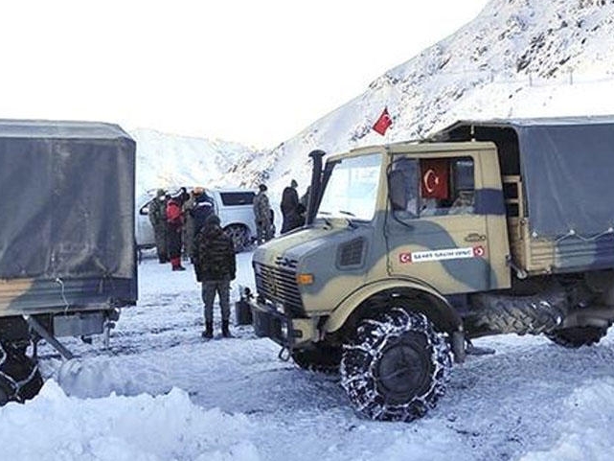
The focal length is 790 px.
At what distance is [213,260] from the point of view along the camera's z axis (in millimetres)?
10273

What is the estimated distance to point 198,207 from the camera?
1446 cm

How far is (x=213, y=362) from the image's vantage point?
8996 mm

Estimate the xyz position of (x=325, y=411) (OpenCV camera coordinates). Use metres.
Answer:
(0.16, 1.61, 6.99)

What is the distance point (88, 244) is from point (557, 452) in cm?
413

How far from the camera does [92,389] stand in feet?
26.1

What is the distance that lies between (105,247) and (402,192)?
2646 mm

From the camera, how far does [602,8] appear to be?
5397 cm

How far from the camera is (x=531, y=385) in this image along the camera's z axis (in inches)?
302

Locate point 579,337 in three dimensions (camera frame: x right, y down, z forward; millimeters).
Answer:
(3170, 1246, 9195)

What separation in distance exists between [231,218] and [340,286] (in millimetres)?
13286

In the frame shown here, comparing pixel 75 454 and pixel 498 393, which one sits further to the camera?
pixel 498 393

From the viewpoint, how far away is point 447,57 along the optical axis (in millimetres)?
74670

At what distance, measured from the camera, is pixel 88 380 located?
805cm

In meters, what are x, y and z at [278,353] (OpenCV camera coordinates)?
(-0.34, 1.45, 9.31)

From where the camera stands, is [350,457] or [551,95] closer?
[350,457]

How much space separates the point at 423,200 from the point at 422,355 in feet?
4.51

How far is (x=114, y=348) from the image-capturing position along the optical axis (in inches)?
388

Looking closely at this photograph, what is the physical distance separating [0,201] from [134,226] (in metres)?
1.16

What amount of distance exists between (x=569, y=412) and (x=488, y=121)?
9.03 ft

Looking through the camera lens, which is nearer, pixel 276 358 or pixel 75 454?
pixel 75 454

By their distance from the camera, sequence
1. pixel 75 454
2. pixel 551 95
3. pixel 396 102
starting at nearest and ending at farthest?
pixel 75 454
pixel 551 95
pixel 396 102

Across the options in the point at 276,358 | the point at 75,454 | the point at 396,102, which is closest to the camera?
the point at 75,454
